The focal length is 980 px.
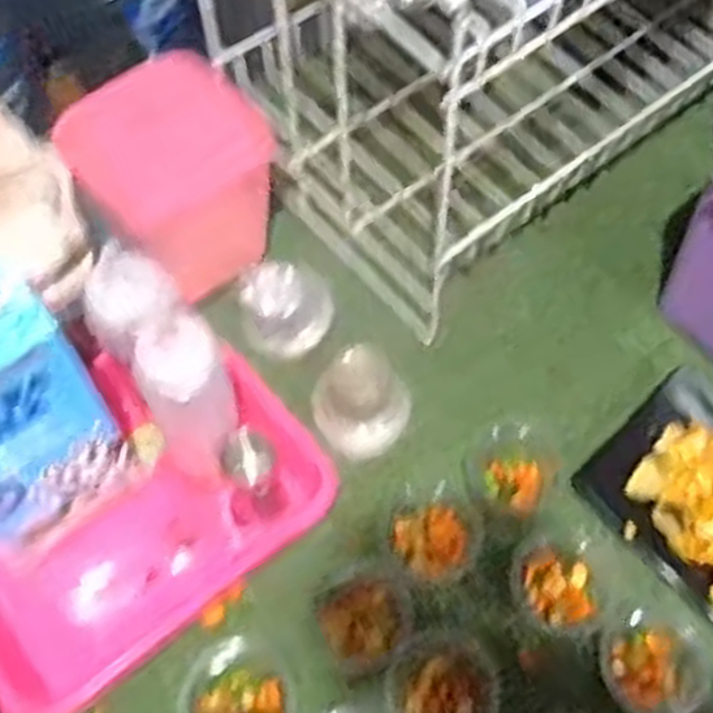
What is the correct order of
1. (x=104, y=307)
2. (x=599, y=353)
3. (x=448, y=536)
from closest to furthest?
(x=104, y=307) < (x=448, y=536) < (x=599, y=353)

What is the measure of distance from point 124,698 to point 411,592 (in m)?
0.175

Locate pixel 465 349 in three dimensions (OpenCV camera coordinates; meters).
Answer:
(0.079, -0.006, 0.697)

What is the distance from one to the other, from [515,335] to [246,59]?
28.4 centimetres

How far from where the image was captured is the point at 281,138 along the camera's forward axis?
0.714 metres

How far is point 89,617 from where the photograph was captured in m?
0.602

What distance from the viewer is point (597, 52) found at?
2.477 feet

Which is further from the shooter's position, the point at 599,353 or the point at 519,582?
the point at 599,353

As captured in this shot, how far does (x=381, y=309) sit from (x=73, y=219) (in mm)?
232

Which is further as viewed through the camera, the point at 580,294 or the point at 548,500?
the point at 580,294

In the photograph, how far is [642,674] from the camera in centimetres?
57.5

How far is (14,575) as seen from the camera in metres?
0.609

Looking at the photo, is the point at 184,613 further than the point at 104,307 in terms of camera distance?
Yes

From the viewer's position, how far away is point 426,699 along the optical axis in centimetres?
56.0

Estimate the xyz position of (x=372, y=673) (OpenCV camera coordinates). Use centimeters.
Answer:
(1.0, 17.7, 56.6)

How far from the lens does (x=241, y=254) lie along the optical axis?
27.58 inches

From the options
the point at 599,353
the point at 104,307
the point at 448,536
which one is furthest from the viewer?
the point at 599,353

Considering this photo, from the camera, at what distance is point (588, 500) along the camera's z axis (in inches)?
24.80

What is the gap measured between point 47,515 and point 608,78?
1.667ft

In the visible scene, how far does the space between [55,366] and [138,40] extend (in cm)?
134.6

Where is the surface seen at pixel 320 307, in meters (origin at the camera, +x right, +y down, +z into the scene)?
(-0.024, -0.036, 0.693)

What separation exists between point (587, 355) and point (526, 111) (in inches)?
7.63

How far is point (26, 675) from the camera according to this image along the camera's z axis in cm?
57.6
